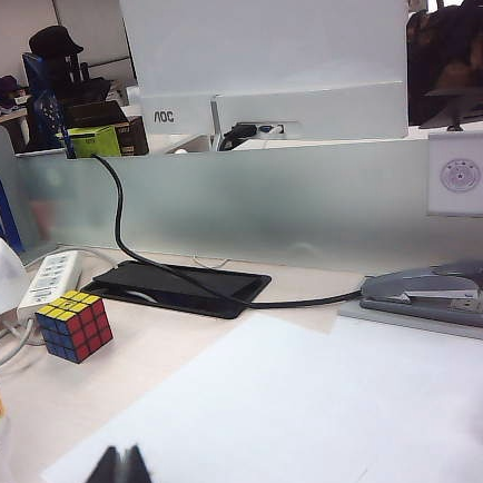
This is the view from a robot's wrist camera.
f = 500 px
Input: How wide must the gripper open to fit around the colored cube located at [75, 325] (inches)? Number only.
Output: 3.0
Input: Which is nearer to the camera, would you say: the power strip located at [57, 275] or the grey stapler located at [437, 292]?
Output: grey stapler
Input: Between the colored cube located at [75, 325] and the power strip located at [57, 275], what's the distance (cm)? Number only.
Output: 17.9
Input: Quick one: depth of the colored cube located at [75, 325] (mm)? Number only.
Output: 571
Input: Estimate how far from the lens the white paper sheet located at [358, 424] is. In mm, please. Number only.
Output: 417
